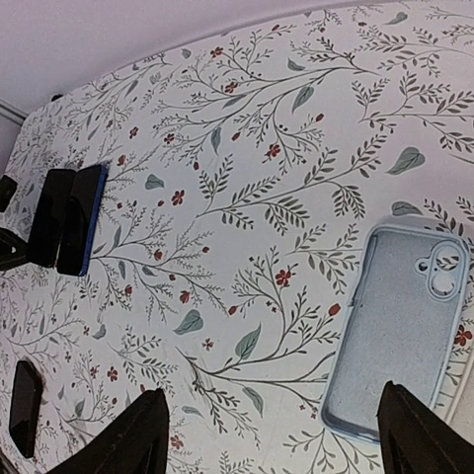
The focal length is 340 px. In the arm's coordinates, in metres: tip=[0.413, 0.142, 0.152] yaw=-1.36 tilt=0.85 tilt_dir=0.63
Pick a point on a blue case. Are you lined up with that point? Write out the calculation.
Blue case: pixel (400, 326)
Going straight down, the gripper lands at: (357, 367)
Error right in the picture ≈ 0.031 m
Error up in the picture ≈ 0.026 m
Picture right, in the arm's axes = (cos(yaw), sin(yaw)) = (cos(-1.36), sin(-1.36)) = (0.209, -0.978)
Picture up, in the arm's axes = (-sin(yaw), cos(yaw)) = (0.978, 0.209)
Move = error right * picture right + error up * picture up = 0.031 * (0.209, -0.978) + 0.026 * (0.978, 0.209) = (0.032, -0.025) m
New position = tip + move = (0.413, 0.142) + (0.032, -0.025) = (0.445, 0.117) m
Length of the move = sqrt(0.032^2 + (-0.025)^2) = 0.041 m
Lined up (within 0.02 m)? 0.041 >= 0.02, so no
